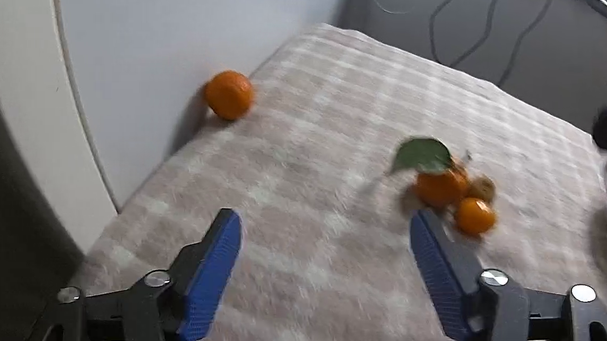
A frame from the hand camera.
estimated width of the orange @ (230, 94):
1.4 inches
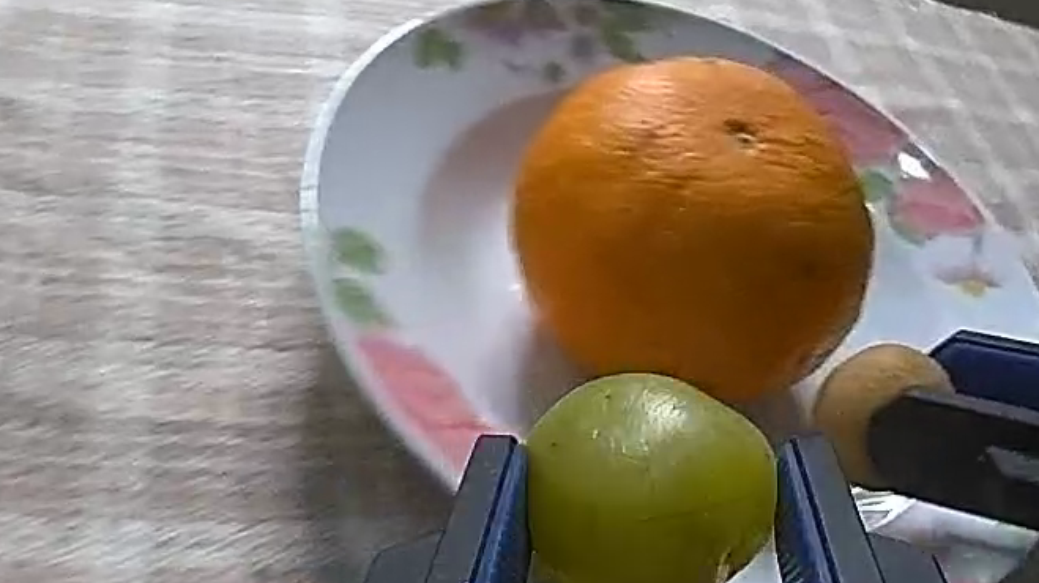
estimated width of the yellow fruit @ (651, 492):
1.2 inches
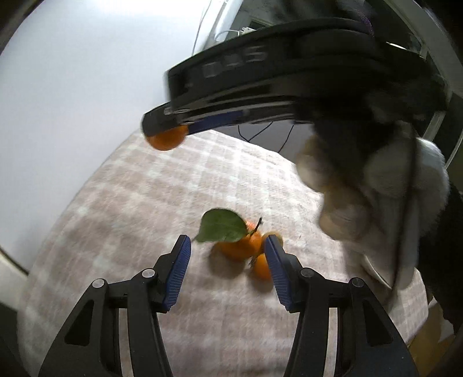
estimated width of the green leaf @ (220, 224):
1.4 inches
